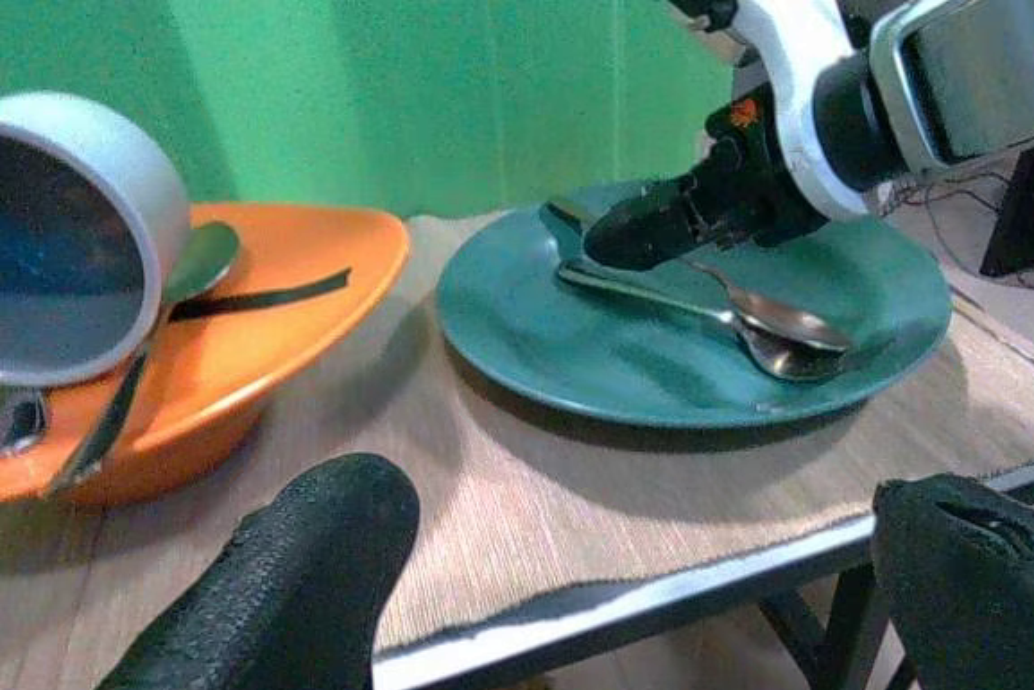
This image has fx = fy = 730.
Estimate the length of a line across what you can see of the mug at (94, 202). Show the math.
Actual size ~ 8.8 cm
Edge pixels: (94, 103), (94, 375)
Size in pixels = 375 - 103 = 272 px
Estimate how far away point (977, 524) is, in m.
0.080
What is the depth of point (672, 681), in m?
0.873
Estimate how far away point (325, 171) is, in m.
0.427
